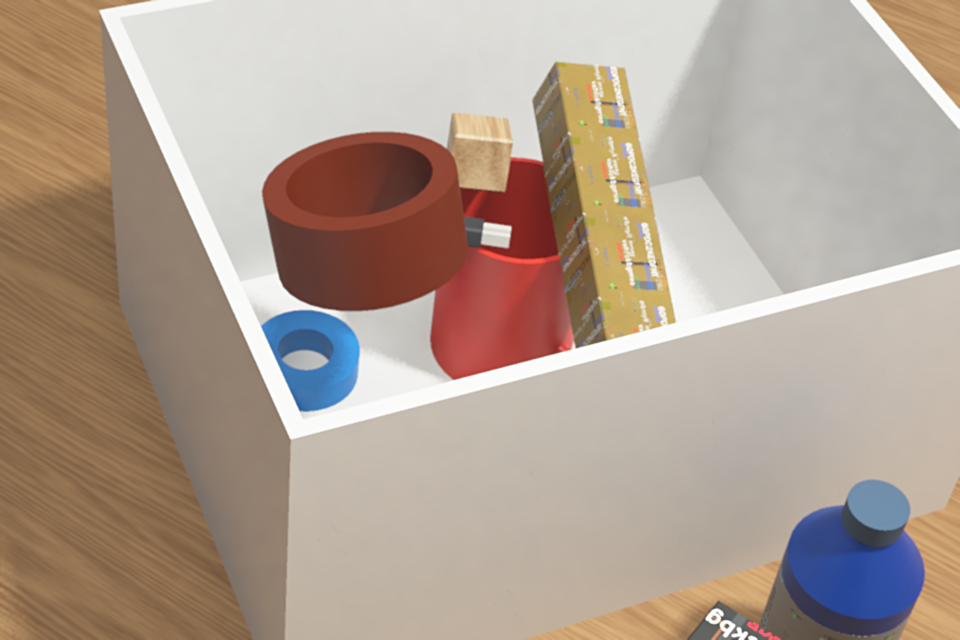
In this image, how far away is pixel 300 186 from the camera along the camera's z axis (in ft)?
3.239

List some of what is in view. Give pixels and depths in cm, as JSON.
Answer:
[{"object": "box", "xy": [601, 204], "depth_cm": 100.5}]

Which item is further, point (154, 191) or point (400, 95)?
point (400, 95)

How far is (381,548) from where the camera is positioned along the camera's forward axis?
0.879m

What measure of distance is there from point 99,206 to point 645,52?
0.354m

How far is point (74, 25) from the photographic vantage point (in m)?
1.305

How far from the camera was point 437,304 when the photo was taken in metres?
1.094

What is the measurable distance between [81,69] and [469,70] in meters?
0.317

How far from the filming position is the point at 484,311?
1.057 meters

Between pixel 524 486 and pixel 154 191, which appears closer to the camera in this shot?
pixel 524 486

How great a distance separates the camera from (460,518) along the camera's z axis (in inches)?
34.95

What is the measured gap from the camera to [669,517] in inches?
38.00

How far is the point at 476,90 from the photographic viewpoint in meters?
1.112

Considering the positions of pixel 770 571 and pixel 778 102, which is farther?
pixel 778 102

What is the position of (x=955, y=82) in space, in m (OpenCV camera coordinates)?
(0.341, -0.170, 1.352)

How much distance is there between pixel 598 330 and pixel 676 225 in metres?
0.262

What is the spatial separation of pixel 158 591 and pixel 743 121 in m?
0.468

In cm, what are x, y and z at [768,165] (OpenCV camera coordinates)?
(17.8, -9.5, 116.6)
